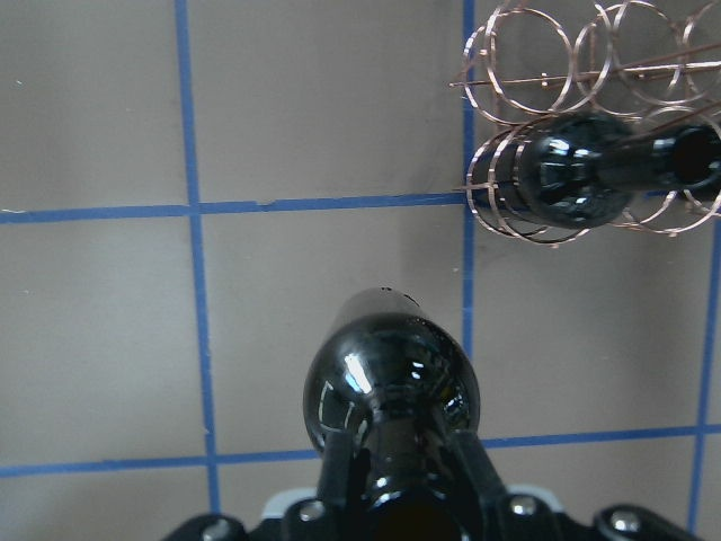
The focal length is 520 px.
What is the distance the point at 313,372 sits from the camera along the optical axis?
0.20m

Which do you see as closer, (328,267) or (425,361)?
(425,361)

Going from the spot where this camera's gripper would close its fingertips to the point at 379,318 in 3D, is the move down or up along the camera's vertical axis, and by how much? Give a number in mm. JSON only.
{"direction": "up", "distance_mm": 39}

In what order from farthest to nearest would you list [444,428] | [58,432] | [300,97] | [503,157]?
[58,432] → [300,97] → [503,157] → [444,428]

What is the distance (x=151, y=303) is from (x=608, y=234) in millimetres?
423

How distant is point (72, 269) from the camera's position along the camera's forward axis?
18.21 inches

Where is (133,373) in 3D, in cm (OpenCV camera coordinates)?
(-21.6, 9.8, 48.0)

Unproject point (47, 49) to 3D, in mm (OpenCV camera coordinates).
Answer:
(-268, -183, 434)

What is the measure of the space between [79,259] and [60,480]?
0.21m

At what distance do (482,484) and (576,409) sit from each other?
1.419 ft

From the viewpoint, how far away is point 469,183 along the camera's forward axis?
419 mm

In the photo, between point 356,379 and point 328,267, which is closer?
point 356,379

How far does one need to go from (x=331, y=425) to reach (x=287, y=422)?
325 mm

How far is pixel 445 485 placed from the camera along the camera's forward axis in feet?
0.39

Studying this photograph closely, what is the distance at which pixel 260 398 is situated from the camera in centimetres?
48.9

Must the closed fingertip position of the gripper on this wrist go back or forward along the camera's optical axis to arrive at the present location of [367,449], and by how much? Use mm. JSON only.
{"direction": "back", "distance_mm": 19}

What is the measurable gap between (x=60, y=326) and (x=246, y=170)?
0.724 ft

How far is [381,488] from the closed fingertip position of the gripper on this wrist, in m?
0.04

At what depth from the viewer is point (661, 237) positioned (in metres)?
0.48

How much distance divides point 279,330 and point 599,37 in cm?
38.5

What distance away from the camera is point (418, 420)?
158 millimetres

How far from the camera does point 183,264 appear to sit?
1.530ft

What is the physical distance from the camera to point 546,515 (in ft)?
0.35

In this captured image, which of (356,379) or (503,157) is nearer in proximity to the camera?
(356,379)

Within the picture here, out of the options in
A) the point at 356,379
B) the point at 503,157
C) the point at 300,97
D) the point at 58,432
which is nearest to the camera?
the point at 356,379

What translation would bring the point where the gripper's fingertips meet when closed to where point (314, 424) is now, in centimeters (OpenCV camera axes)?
(-3.0, -0.1, 3.6)

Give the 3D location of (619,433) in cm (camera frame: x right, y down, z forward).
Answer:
(24.8, 16.4, 51.2)
